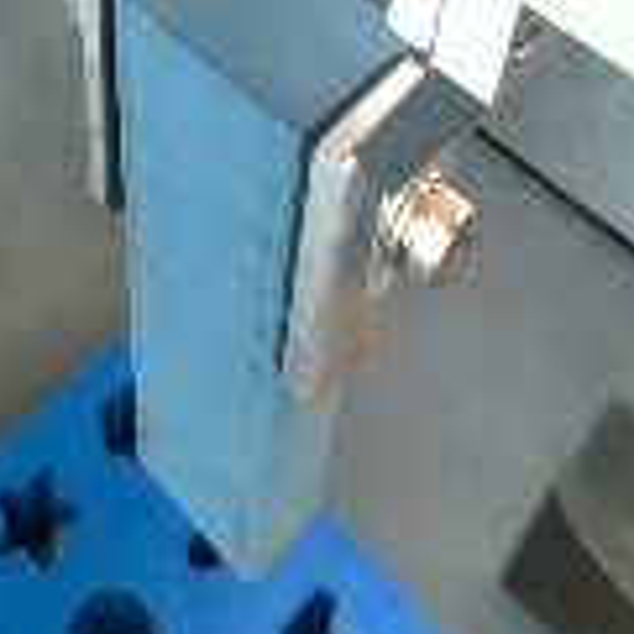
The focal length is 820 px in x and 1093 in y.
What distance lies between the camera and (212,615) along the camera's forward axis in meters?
0.38

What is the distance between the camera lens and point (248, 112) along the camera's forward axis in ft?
0.39

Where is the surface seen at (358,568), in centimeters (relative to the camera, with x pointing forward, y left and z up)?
(40.3, -2.0, -9.2)

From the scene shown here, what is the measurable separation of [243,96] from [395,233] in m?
0.03

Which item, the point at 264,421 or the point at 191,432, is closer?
the point at 264,421

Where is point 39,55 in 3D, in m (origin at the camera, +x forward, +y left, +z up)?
(0.471, 0.162, 0.115)

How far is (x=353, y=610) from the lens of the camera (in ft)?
1.29

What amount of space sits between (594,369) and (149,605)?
0.33 metres

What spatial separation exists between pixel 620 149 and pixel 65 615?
44.6 centimetres

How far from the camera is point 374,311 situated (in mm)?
143

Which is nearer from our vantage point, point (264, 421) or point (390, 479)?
point (264, 421)

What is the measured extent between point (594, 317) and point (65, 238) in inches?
13.83

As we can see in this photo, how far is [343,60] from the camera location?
0.12 metres

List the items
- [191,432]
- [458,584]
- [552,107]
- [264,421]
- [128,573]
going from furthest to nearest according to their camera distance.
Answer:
[552,107] > [458,584] > [128,573] > [191,432] > [264,421]

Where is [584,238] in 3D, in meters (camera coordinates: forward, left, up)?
(0.627, -0.186, 0.040)

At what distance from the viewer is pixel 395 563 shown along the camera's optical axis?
1.529 feet

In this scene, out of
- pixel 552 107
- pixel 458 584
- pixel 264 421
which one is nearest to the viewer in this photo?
pixel 264 421

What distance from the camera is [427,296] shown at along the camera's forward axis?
1.888 feet

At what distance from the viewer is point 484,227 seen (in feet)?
2.03

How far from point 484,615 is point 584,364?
0.17 metres

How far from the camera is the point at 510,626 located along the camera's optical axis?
45.8 cm
